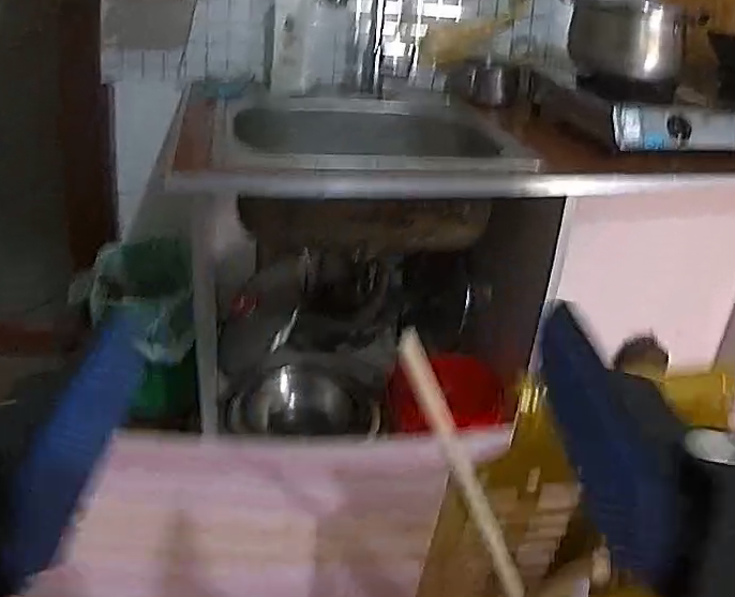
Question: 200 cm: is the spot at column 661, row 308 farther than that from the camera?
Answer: No.

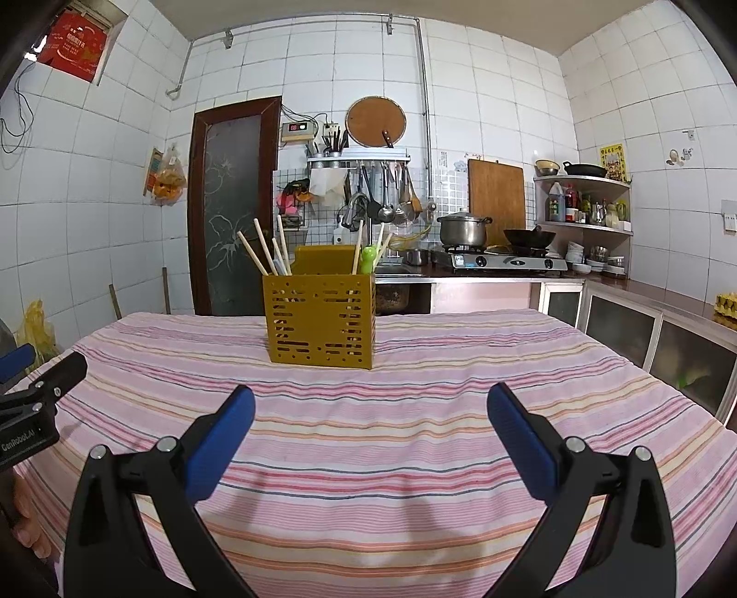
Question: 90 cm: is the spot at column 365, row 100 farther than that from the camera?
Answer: Yes.

